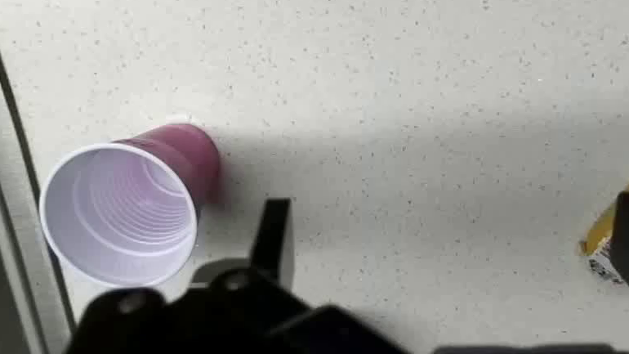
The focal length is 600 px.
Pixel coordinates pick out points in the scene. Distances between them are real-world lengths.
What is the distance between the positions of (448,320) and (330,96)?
206 millimetres

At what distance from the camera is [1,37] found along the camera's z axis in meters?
0.449

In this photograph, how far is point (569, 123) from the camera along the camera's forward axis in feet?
1.393

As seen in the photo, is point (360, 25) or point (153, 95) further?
point (153, 95)

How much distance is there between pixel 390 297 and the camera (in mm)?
485

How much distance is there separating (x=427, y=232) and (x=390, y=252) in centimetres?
3.4

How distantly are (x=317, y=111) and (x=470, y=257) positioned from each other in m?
0.167

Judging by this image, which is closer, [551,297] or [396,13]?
[396,13]

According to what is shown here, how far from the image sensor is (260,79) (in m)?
0.439

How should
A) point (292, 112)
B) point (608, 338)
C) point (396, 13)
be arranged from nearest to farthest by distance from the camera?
point (396, 13), point (292, 112), point (608, 338)

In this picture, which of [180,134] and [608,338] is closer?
[180,134]

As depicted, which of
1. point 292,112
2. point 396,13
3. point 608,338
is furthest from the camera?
point 608,338

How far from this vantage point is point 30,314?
20.68 inches

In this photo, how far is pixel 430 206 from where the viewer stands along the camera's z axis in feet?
1.497

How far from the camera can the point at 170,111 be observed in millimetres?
454

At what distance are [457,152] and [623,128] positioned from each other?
0.120 m

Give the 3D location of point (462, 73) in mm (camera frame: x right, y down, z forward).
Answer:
(107, -74, 421)

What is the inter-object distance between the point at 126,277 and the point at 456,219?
0.241m

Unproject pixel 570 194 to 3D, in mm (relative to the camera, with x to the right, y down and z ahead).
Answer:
(193, 14, 442)

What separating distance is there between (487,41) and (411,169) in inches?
4.27

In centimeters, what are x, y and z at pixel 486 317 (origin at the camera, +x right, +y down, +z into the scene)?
(13.9, 11.3, 48.2)

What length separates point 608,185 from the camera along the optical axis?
0.437 meters

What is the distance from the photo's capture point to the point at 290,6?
419mm
